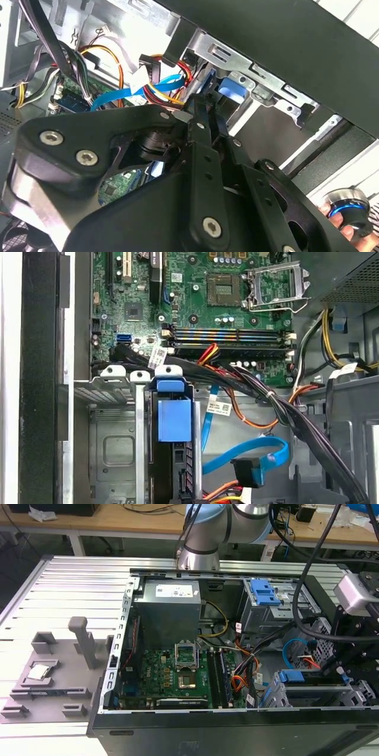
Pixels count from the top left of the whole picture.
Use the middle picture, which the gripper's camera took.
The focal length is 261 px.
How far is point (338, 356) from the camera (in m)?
0.340
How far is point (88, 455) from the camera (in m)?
0.304
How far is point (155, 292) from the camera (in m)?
0.266
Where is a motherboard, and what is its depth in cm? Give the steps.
Position in the image: (225, 297)
Edge pixels: (91, 319), (290, 319)
Apparent span = 290 - 91 = 199 px
Physical span ≈ 24.4 cm
Distance from the camera = focal length × physical span / apparent span = 261 × 24.4 / 199 = 32.0 cm
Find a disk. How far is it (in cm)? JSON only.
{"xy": [174, 421], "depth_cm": 16.4}
